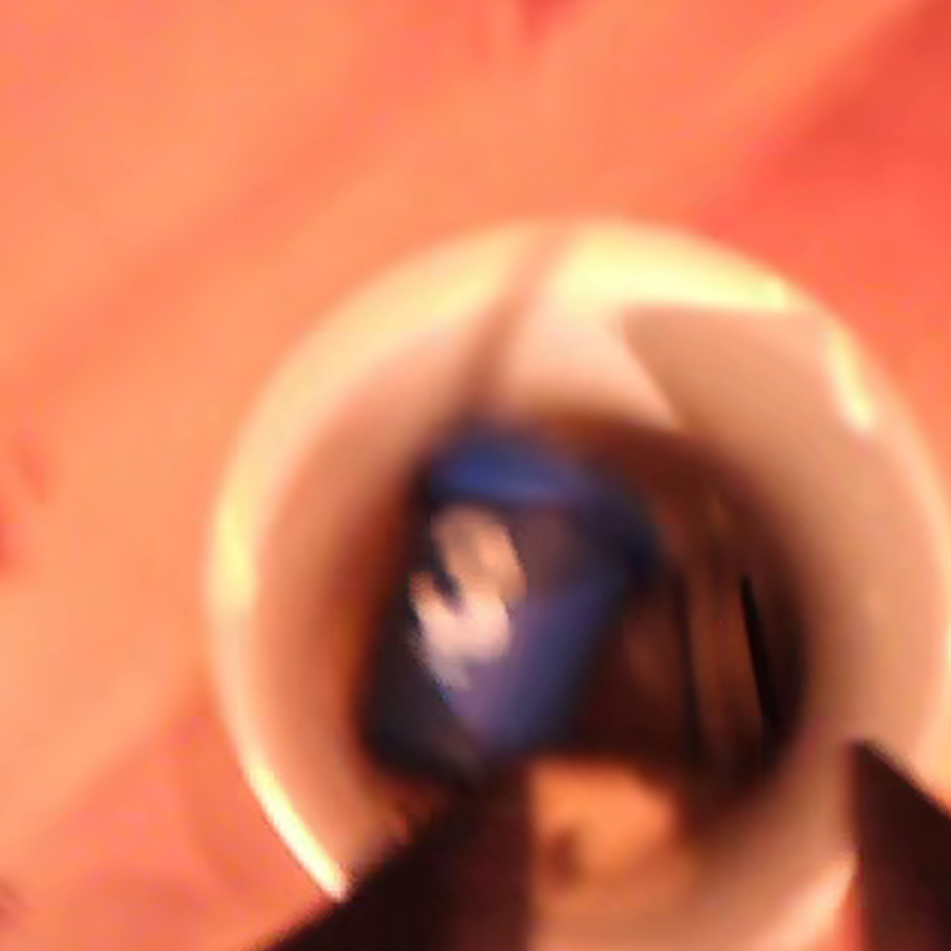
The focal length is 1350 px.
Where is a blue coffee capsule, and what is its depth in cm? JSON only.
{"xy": [534, 549], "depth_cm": 17.4}
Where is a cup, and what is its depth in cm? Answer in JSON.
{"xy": [654, 326], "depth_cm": 16.0}
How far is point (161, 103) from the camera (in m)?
0.24
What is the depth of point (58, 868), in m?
0.22
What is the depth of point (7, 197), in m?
0.23
